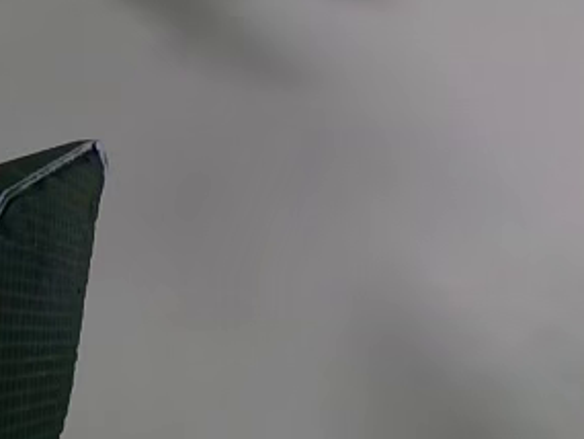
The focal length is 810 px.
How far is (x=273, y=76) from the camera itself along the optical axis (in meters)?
0.320

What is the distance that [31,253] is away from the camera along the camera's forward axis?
0.078 m

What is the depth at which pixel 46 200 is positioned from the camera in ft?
0.272

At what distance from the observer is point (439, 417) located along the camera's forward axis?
0.203 m

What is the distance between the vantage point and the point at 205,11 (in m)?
0.359
